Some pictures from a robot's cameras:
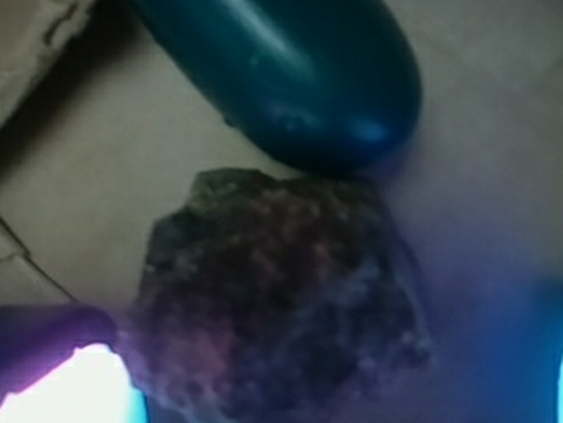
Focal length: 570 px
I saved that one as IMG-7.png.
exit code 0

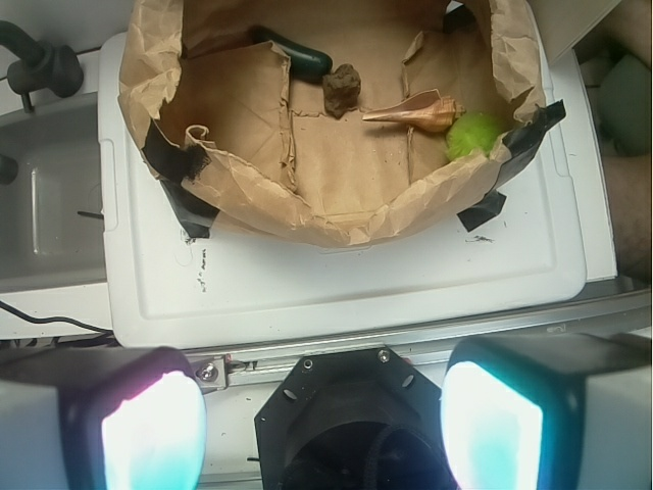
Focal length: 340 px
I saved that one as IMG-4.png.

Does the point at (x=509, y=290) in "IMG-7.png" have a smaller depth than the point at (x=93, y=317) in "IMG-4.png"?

yep

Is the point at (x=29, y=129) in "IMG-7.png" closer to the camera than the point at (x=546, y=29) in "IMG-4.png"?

yep

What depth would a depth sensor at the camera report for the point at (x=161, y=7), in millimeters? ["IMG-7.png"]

63 millimetres

